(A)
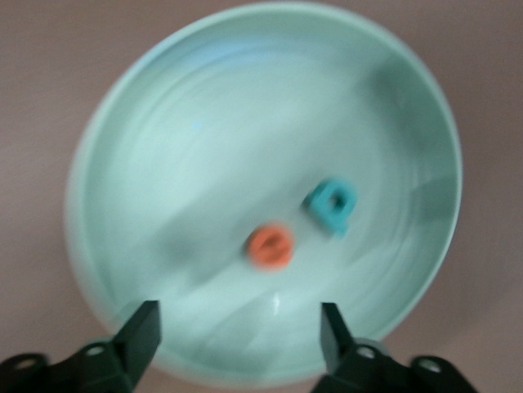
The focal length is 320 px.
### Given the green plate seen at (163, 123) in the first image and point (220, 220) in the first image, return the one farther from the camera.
point (220, 220) in the first image

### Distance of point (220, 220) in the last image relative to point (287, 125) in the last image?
6.2 cm

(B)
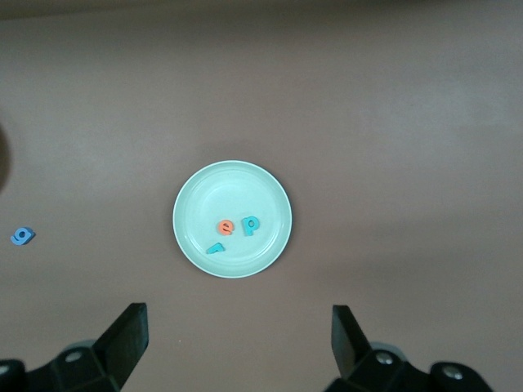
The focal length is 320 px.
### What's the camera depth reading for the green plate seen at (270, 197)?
54.6 cm

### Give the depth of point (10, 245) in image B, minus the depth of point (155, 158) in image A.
39.5 cm

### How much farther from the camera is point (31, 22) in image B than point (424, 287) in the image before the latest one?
33.8 cm

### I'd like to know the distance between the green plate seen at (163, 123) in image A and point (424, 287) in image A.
17.4 cm

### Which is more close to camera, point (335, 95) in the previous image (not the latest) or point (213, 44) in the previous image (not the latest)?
point (213, 44) in the previous image (not the latest)

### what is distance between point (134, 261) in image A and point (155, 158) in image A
5.5 cm

